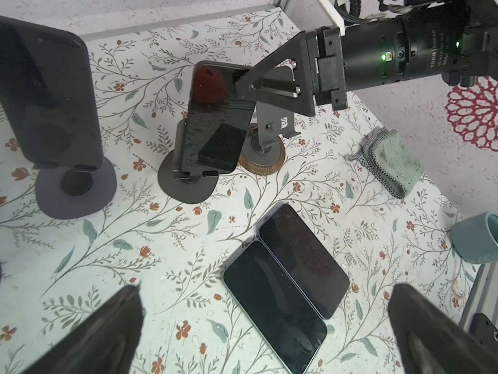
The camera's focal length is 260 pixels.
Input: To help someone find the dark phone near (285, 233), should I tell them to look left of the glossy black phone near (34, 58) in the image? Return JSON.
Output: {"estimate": "no"}
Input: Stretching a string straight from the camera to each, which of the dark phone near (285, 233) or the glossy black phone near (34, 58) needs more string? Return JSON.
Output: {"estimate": "the dark phone"}
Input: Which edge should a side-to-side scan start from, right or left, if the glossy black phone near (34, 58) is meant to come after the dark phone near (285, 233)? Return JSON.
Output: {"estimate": "right"}
